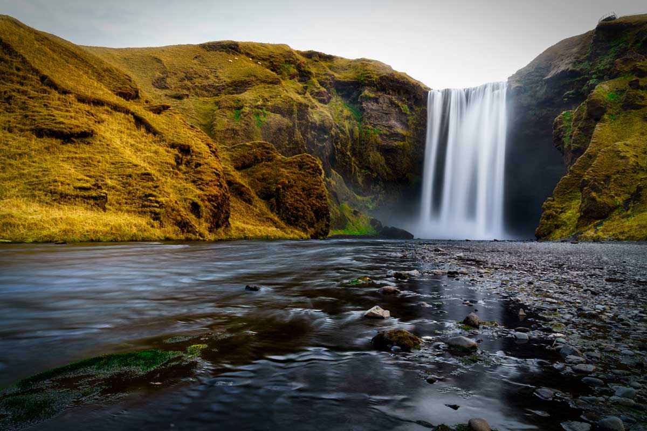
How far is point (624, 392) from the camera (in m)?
2.79
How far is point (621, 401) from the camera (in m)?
2.66
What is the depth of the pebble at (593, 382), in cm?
306.8
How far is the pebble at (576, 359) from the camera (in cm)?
362.7
